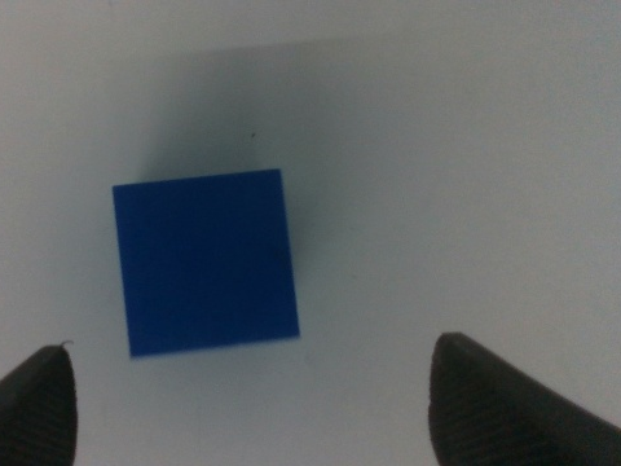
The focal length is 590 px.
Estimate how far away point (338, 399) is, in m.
0.23
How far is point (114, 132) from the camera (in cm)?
22.1
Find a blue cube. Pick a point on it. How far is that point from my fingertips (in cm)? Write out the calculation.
Where the fingertips would meet: at (251, 386), depth ≈ 11.9 cm
Blue cube: at (202, 225), depth ≈ 17.4 cm
Ahead = object depth − fingertip depth = 17.4 − 11.9 = 5.5 cm
Right of the fingertips ≈ -1.3 cm
Down from the fingertips ≈ -3.3 cm
Distance = √(ahead² + right² + down²) = √(5.5² + (-1.3)² + (-3.3)²) = 6.5 cm
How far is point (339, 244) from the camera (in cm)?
22.6
